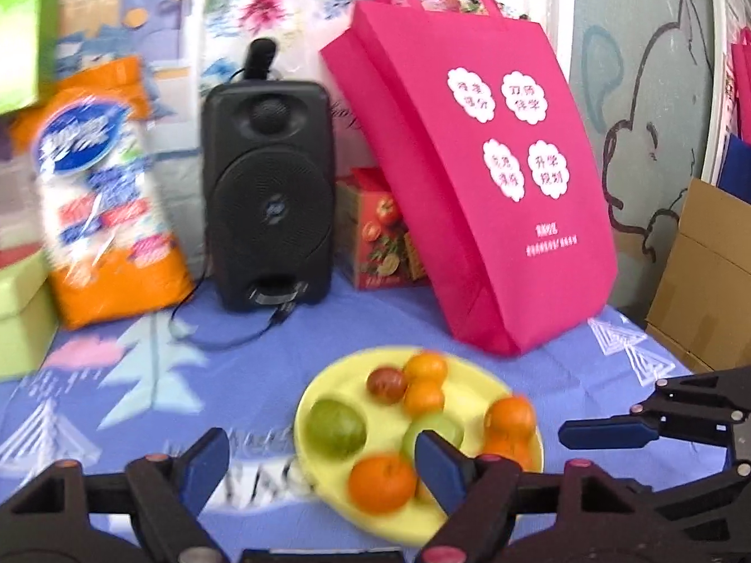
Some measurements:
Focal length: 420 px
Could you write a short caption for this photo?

A robot gripper reaches toward a yellow plate of fruit on a blue cloth, with a speaker and bags behind it.

How much jaw opening does the small red fruit at (384, 384) require, in cm?

3.1 centimetres.

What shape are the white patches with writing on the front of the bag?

Round with scalloped edges

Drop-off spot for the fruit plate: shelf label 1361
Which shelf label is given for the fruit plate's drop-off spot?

The fruit plate's drop-off spot is shelf label 1361.

How far is the pink tote bag at (472, 169) away from the red fruit box at (380, 229), in cm?

12.0 centimetres.

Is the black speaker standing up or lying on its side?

The black speaker is standing upright.

